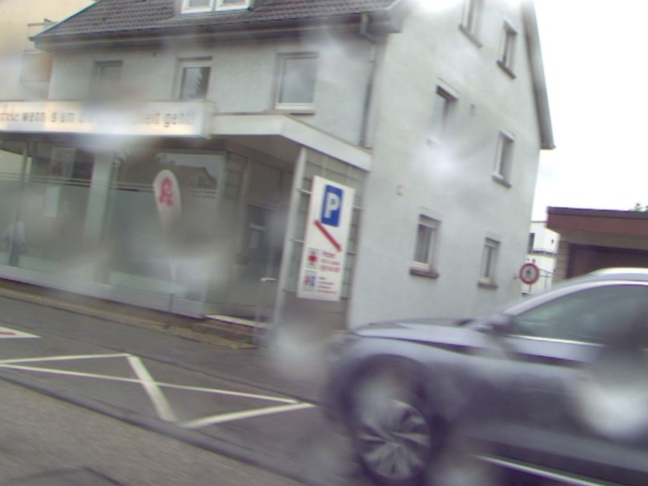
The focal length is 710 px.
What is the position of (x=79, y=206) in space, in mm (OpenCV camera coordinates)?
(-4747, -668, 14755)

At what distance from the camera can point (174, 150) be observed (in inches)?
559

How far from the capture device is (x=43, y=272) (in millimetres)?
15156

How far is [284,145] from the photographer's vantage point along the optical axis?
1229 cm

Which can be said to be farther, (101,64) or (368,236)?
(101,64)

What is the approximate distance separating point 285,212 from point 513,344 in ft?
34.2

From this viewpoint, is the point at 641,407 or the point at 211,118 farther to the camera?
the point at 211,118

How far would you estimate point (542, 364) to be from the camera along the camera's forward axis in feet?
13.9

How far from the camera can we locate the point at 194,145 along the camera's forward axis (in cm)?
1304

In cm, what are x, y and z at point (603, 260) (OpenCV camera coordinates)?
(506, 30, 1244)

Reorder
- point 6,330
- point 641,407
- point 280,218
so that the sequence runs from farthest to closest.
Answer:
point 280,218 > point 6,330 > point 641,407

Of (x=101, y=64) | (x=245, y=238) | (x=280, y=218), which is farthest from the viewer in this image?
(x=101, y=64)

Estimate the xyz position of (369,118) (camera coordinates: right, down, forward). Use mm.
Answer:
(881, -2262, 13608)

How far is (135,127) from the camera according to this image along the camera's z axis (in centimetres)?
1306

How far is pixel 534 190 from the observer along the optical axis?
20.7 meters

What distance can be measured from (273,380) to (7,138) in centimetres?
1059

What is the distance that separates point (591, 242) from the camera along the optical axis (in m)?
12.6

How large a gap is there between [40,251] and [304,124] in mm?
6779

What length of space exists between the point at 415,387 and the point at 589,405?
124cm

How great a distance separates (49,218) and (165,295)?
3721 millimetres

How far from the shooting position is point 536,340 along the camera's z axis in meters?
4.37

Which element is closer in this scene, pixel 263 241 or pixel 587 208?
pixel 587 208

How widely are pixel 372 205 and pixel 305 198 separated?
192cm
